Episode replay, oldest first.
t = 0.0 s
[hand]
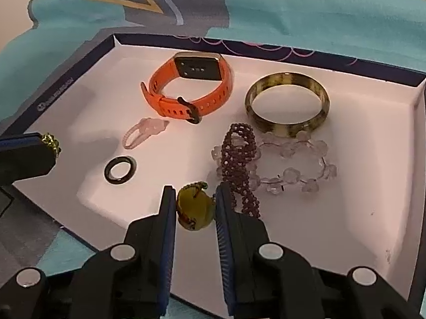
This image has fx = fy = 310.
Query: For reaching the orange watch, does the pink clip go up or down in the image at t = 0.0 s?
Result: up
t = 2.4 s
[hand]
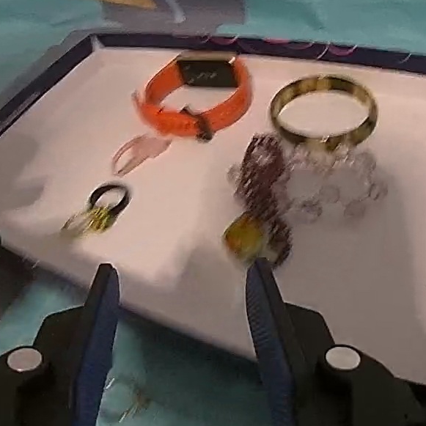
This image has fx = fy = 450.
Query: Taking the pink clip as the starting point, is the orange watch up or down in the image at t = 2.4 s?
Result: up
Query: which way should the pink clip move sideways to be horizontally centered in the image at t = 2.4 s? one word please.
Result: right
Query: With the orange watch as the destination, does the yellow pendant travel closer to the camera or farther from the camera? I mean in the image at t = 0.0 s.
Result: farther
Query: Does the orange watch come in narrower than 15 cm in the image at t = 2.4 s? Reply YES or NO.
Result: YES
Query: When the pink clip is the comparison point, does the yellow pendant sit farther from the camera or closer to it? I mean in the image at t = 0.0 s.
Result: closer
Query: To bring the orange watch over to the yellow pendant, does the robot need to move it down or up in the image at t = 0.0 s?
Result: down
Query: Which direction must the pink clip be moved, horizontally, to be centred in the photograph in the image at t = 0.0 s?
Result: right
